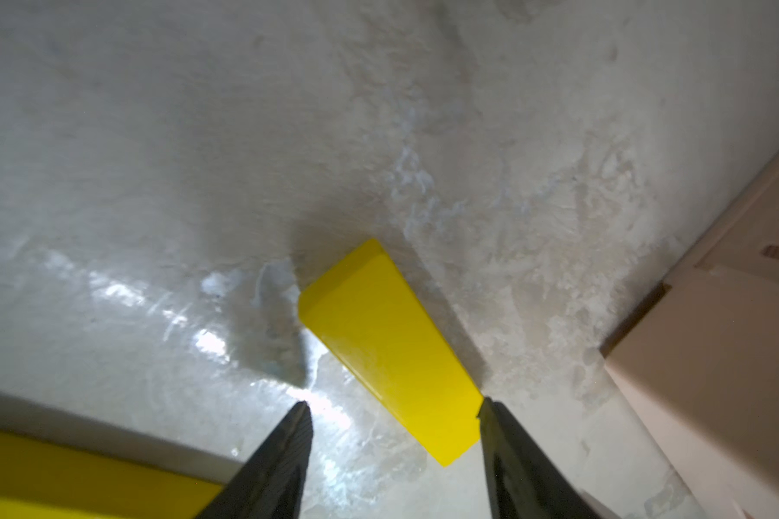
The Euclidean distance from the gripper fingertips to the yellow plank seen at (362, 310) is 0.04 metres.
